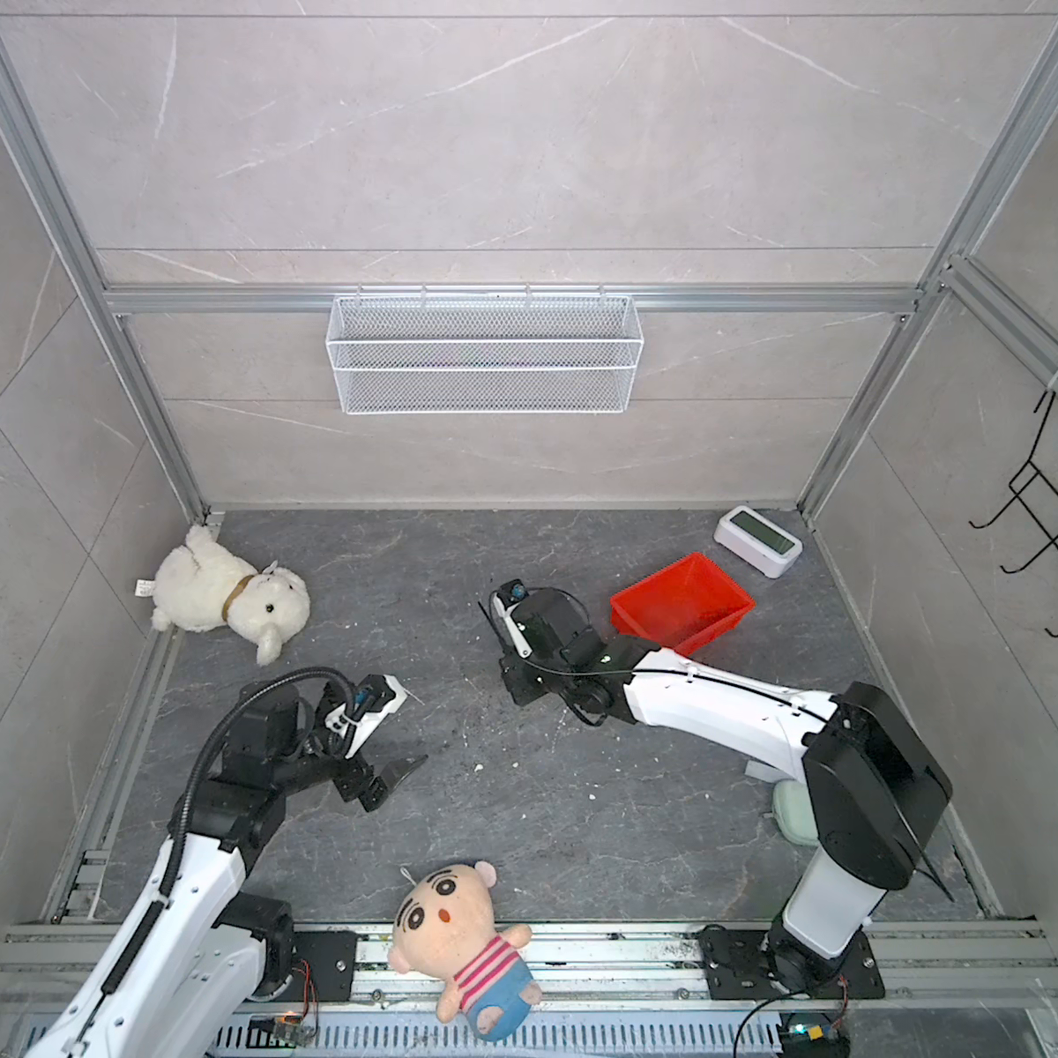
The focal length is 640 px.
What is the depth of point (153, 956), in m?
0.466
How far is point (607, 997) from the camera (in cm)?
74.1
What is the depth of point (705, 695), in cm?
56.2
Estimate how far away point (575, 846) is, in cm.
84.1
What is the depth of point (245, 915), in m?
0.659
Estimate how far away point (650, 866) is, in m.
0.827
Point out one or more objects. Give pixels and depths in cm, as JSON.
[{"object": "aluminium rail frame front", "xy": [603, 990], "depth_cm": 74.3}, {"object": "cartoon boy plush doll", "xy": [445, 927], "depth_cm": 70.1}, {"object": "white plush lamb toy", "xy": [197, 586], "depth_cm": 100.1}]
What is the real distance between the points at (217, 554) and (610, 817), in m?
0.711
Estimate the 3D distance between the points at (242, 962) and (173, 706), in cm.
46.3
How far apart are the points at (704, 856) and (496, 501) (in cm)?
71.5
